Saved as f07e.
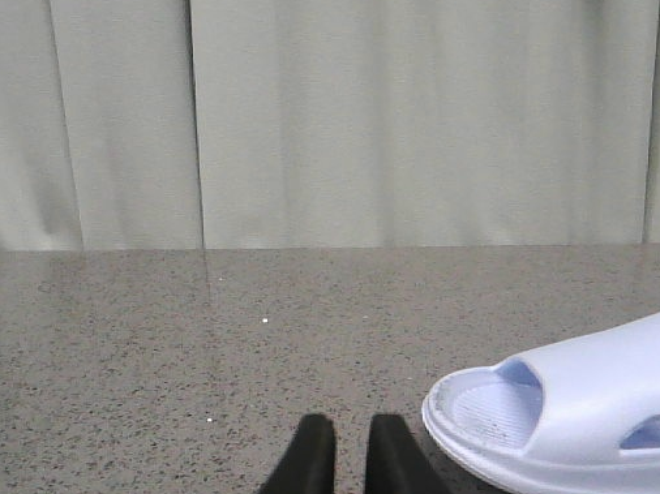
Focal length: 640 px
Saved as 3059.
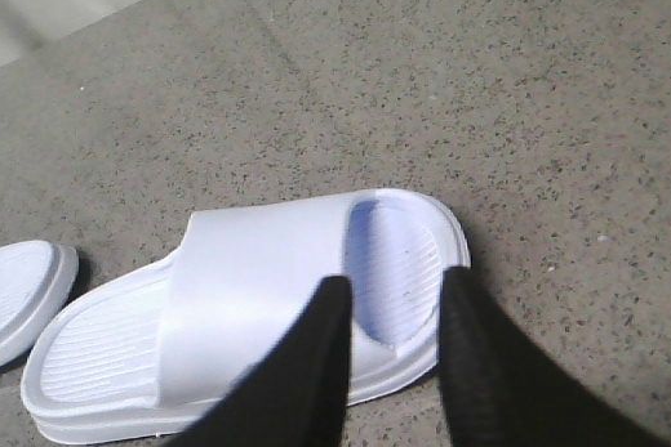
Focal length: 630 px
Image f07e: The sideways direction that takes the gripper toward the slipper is right.
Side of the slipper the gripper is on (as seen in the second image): right
